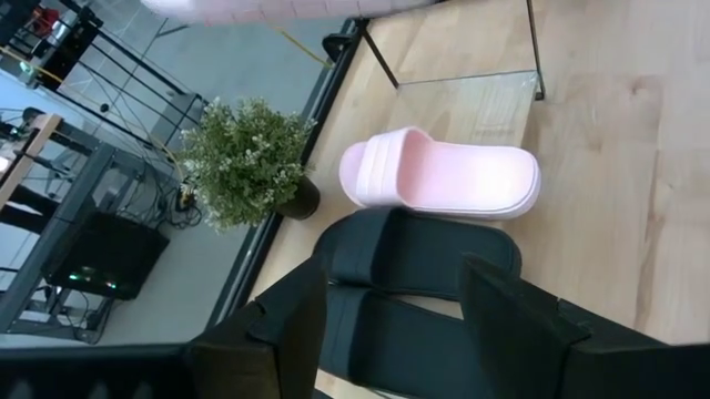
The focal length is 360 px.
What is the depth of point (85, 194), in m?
2.15
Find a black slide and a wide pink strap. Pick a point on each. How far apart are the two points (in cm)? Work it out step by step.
Black slide: at (395, 249), depth ≈ 38.6 cm
Wide pink strap: at (375, 188), depth ≈ 41.3 cm
Gap across the image ≈ 6.9 cm
Depth gap = 41.3 - 38.6 = 2.7 cm
Total distance = √(gap across the image² + depth gap²) = √(6.9² + 2.7²) = 7.4 cm
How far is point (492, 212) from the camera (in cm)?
35.9
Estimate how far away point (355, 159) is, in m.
0.47
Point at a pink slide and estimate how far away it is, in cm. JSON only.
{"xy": [415, 172], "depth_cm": 41.3}
